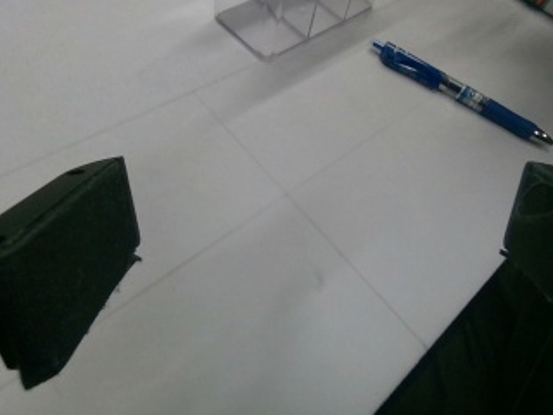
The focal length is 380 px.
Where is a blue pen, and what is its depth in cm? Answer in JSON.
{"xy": [396, 57], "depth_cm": 27.8}
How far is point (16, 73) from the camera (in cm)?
21.8
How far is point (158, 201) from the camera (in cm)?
19.5
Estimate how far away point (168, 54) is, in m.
0.247
